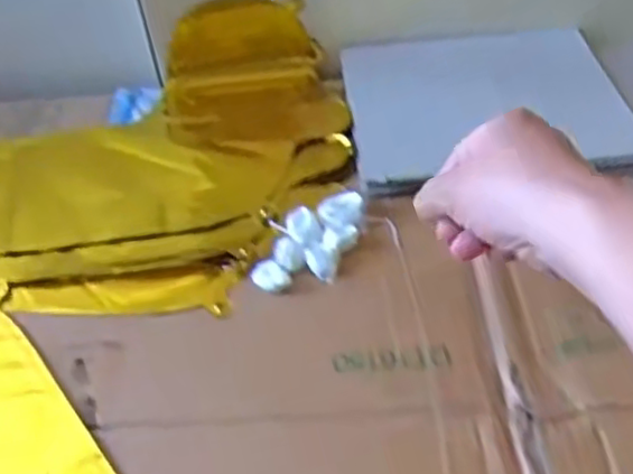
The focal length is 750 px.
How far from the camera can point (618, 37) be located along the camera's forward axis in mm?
669

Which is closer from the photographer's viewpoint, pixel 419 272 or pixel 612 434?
pixel 612 434

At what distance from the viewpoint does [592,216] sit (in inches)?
11.45

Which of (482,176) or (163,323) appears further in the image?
(163,323)

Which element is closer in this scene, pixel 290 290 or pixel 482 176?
pixel 482 176

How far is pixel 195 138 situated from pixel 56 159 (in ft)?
0.339

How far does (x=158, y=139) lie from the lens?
22.01 inches

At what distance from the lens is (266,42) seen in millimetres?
597

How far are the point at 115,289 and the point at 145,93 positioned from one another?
0.227m

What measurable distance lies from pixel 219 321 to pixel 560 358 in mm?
192

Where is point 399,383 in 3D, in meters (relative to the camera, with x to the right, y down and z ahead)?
(0.044, 0.078, 0.396)

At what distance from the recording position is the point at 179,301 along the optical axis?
450mm

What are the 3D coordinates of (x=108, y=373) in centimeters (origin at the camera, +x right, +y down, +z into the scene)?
(-11.6, 7.6, 41.5)

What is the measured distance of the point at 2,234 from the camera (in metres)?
0.500

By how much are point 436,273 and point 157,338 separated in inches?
6.69

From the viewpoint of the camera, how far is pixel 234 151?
0.543 meters

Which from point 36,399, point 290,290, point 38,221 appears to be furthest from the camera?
point 38,221

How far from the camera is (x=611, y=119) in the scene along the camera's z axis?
0.528 m

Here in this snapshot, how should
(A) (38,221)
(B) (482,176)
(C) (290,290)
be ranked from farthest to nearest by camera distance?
(A) (38,221) > (C) (290,290) > (B) (482,176)

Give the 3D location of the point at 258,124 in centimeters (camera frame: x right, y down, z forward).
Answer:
(-4.4, -8.5, 56.9)

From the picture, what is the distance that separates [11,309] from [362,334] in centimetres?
21.3

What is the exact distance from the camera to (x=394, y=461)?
1.187ft

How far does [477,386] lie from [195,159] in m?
0.262
